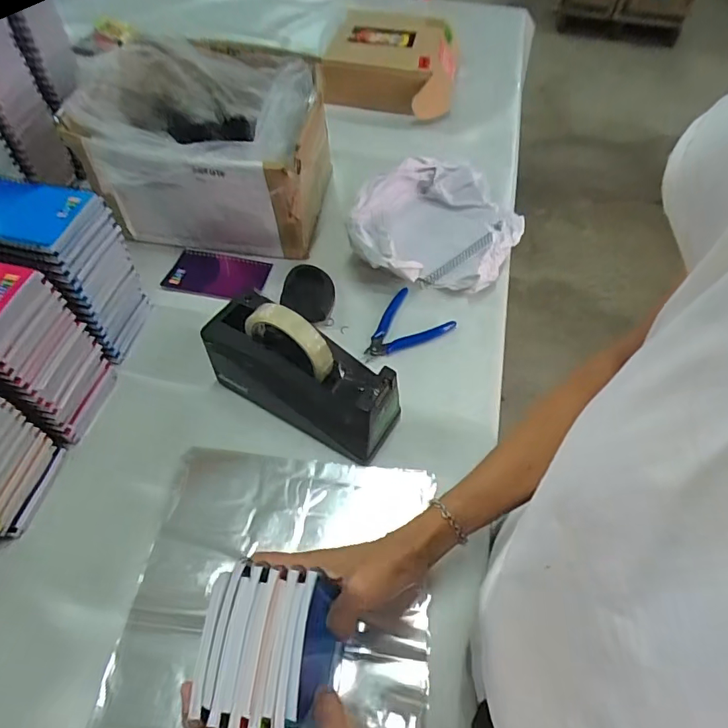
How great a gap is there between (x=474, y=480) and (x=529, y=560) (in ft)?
0.443

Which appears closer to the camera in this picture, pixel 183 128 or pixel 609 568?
pixel 609 568

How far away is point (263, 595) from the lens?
324 mm

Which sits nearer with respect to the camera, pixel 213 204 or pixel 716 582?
pixel 716 582

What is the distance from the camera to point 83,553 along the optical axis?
458mm

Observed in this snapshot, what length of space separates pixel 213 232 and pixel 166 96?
257 millimetres

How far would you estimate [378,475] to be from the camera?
0.499m

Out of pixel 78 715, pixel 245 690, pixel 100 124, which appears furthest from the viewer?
pixel 100 124

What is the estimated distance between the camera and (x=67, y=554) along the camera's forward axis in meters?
0.456

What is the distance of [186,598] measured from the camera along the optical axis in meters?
0.439

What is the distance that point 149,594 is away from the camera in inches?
17.28

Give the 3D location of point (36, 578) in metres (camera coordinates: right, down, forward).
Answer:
(-0.295, 0.193, 0.445)

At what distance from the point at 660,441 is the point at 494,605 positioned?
0.142 meters

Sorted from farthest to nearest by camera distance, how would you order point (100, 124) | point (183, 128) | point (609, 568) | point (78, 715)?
1. point (183, 128)
2. point (100, 124)
3. point (78, 715)
4. point (609, 568)

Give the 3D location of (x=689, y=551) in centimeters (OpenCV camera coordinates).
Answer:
(12.5, 7.2, 18.9)

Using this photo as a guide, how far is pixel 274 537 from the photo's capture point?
0.468 metres

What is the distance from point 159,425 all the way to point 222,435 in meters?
0.074

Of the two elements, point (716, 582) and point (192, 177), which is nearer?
point (716, 582)

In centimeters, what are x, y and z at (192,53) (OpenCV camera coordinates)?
(-25.2, -45.7, 72.6)

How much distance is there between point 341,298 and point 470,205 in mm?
264

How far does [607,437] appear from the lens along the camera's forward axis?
227 millimetres

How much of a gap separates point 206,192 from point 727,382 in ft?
1.886

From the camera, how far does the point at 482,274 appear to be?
2.050 feet
